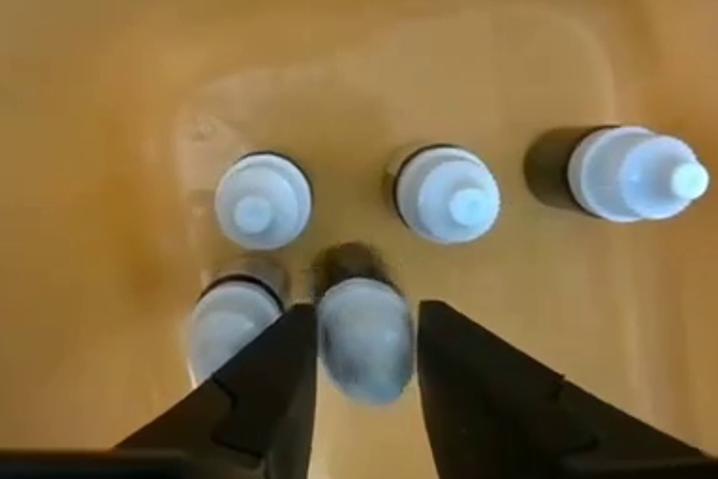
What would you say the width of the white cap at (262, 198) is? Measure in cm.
1.8cm.

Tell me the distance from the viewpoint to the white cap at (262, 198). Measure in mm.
112mm.

